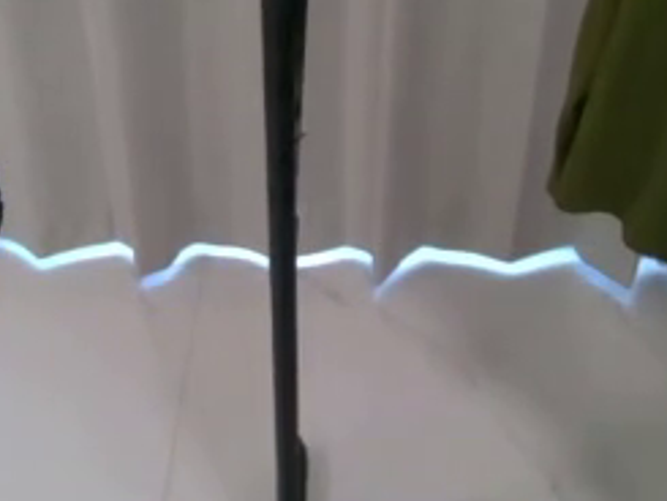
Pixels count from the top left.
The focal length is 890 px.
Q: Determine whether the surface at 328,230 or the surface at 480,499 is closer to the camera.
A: Between the surface at 328,230 and the surface at 480,499, the lens is nearest to the surface at 480,499.
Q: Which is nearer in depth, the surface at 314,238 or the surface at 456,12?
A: Between the surface at 314,238 and the surface at 456,12, the lens is nearest to the surface at 456,12.
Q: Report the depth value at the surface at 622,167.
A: The picture puts the surface at 622,167 at a depth of 2.9 ft.
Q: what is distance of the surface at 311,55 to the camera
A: The surface at 311,55 has a depth from the camera of 4.6 ft.
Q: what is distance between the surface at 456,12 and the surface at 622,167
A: From the surface at 456,12 to the surface at 622,167 it is 1.9 ft.
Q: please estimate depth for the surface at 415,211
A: From the lens, the surface at 415,211 is about 5.2 ft away.
